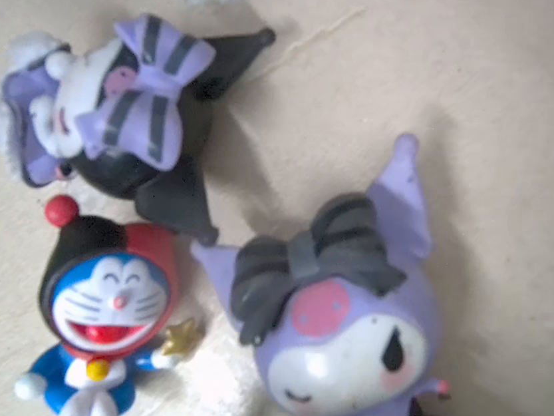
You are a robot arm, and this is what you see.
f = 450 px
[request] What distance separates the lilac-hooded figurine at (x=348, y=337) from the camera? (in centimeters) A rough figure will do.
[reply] 7 cm
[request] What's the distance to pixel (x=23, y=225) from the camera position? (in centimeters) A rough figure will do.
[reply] 14 cm
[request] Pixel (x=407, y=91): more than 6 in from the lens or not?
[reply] no
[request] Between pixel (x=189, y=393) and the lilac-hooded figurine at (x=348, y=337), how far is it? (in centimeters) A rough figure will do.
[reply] 6 cm
